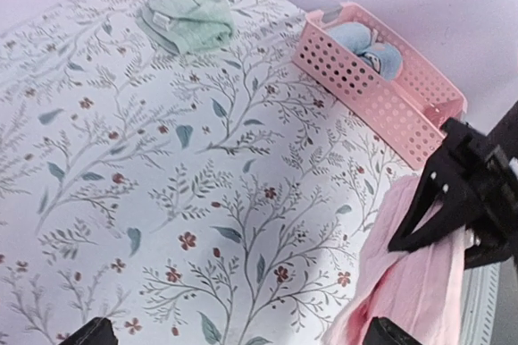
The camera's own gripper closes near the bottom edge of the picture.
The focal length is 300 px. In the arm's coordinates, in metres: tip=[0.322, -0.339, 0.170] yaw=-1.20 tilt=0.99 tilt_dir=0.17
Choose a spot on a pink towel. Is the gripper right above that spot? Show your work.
Pink towel: pixel (412, 287)
Spot straight below the gripper: (183, 338)
Offset right in the image: about 0.113 m
Offset up in the image: about 0.022 m
Image right, in the arm's axes = (cos(yaw), sin(yaw)) = (cos(-1.20), sin(-1.20)) = (0.362, -0.932)
Image up, in the arm's axes = (-sin(yaw), cos(yaw)) = (0.932, 0.362)
Move = offset right * image right + offset up * image up = 0.113 * (0.362, -0.932) + 0.022 * (0.932, 0.362) = (0.061, -0.097) m
New position = tip + move = (0.322, -0.339) + (0.061, -0.097) = (0.383, -0.436) m
Distance to move = sqrt(0.061^2 + (-0.097)^2) = 0.115 m
Lined up (within 0.02 m)? 0.115 >= 0.02, so no
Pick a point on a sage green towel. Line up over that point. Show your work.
Sage green towel: pixel (189, 19)
Spot straight below the gripper: (183, 338)
Offset right in the image: about -0.037 m
Offset up in the image: about 0.417 m
Image right, in the arm's axes = (cos(yaw), sin(yaw)) = (cos(-1.20), sin(-1.20)) = (0.362, -0.932)
Image up, in the arm's axes = (-sin(yaw), cos(yaw)) = (0.932, 0.362)
Move = offset right * image right + offset up * image up = -0.037 * (0.362, -0.932) + 0.417 * (0.932, 0.362) = (0.375, 0.185) m
New position = tip + move = (0.322, -0.339) + (0.375, 0.185) = (0.697, -0.154) m
Distance to move = sqrt(0.375^2 + 0.185^2) = 0.418 m
Lined up already (within 0.02 m)? 0.418 >= 0.02, so no
